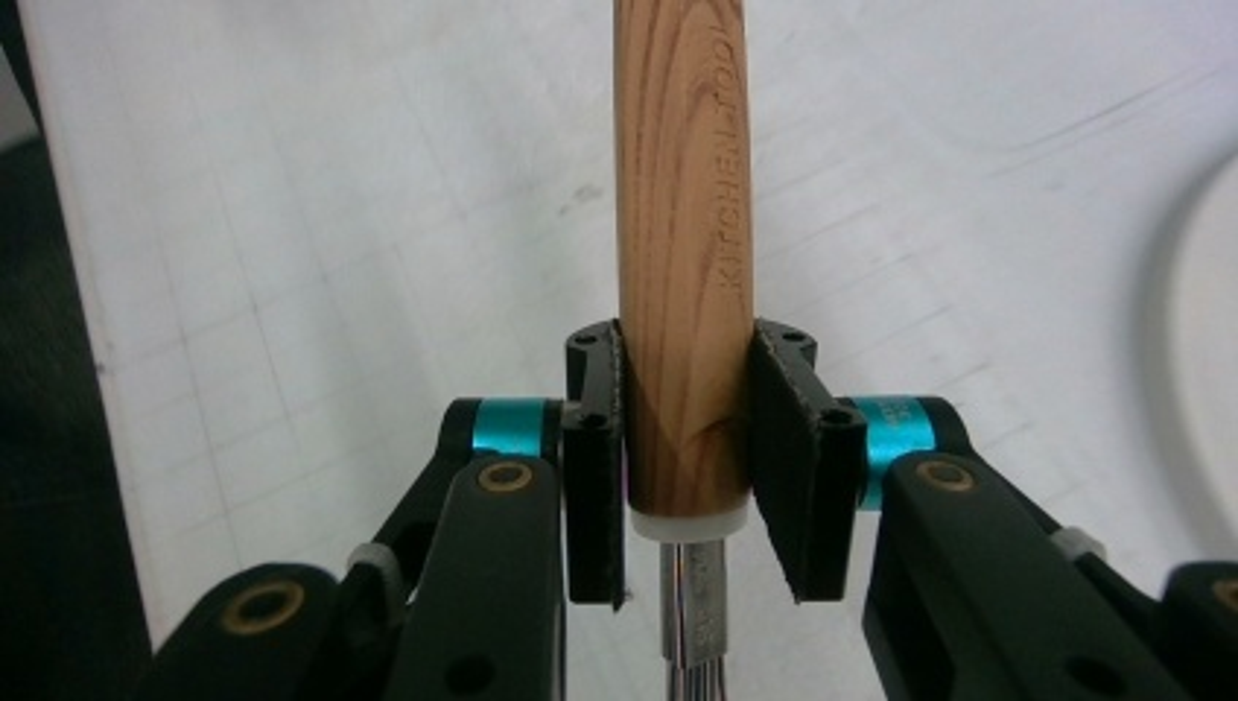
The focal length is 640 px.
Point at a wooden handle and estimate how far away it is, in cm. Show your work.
Location: (681, 80)
Opposite edges: (619, 259), (747, 256)
Span in pixels = sqrt((747 - 619)**2 + (259 - 256)**2) = 128 px
Physical span ~ 1.9 cm
Depth = focal length * physical span / span in pixels = 640 * 1.9 / 128 = 9.5 cm
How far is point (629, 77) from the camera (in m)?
0.091
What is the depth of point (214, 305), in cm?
20.0
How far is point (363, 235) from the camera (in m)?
0.205
